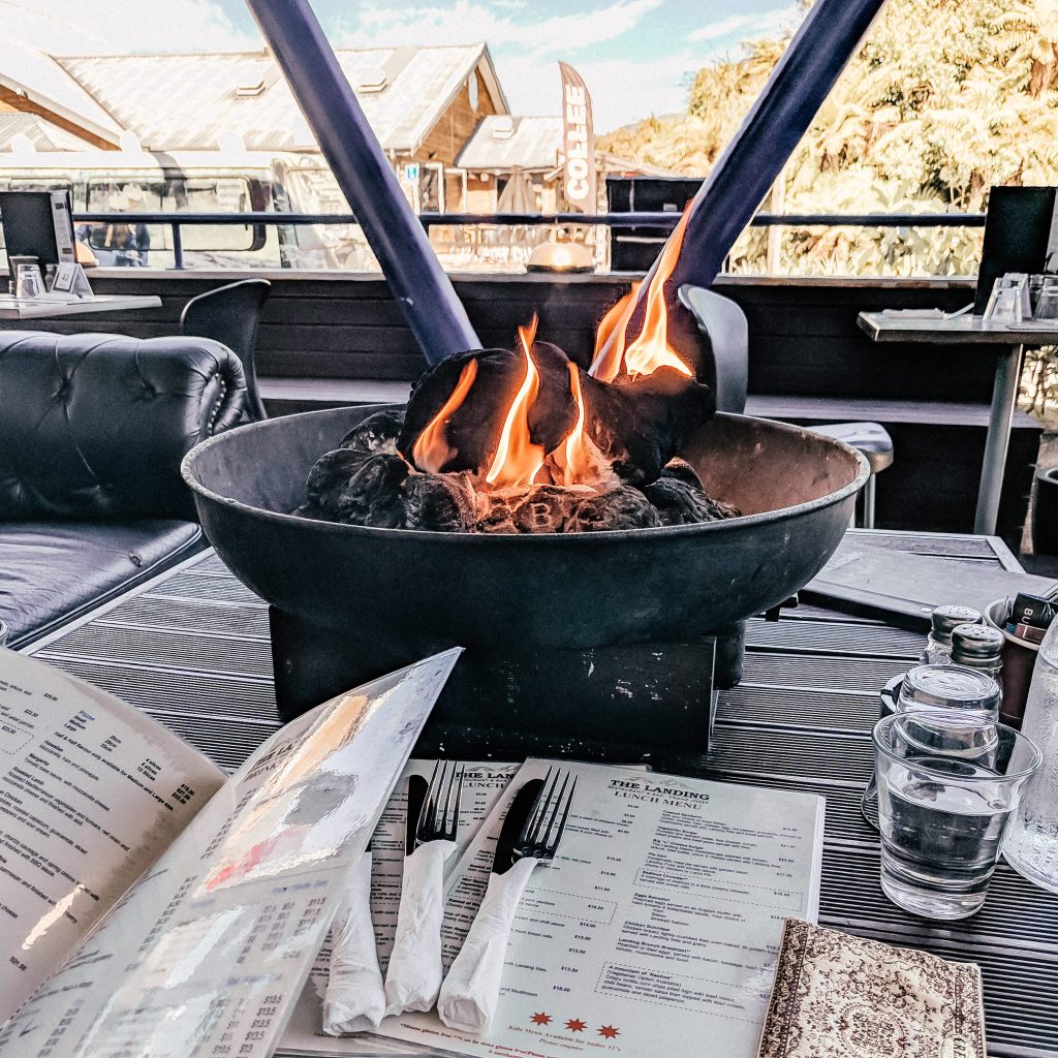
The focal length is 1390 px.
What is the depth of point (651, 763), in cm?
71.0
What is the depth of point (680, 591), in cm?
65.5
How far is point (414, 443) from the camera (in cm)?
81.8
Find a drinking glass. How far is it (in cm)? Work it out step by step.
Pixel: (945, 806)
Opposite edges: (929, 916), (961, 713)
Apparent size = sqrt((961 - 929)^2 + (916 - 713)^2) = 206 px
True size: about 9.0 cm
Depth = focal length * true size / apparent size = 1390 * 9.0 / 206 = 60.7 cm
